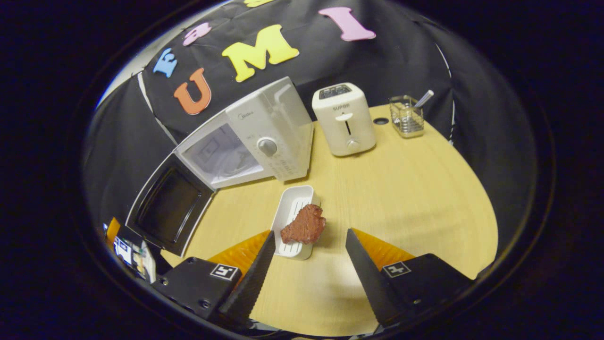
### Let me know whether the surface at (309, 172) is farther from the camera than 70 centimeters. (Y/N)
N

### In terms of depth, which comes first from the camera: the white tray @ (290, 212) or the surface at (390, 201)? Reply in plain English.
The surface at (390, 201) is closer.

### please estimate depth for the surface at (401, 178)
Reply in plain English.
Looks like 27.9 centimeters.

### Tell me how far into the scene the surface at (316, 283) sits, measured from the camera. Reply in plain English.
It's 19.1 centimeters away.

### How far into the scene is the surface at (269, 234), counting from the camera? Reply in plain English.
It's 13.3 centimeters away.

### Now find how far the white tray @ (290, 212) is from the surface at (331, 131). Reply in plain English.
Approximately 23.4 centimeters.

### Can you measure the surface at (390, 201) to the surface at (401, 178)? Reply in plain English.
It's about 7.1 centimeters.

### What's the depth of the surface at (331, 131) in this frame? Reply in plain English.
That's 34.5 centimeters.

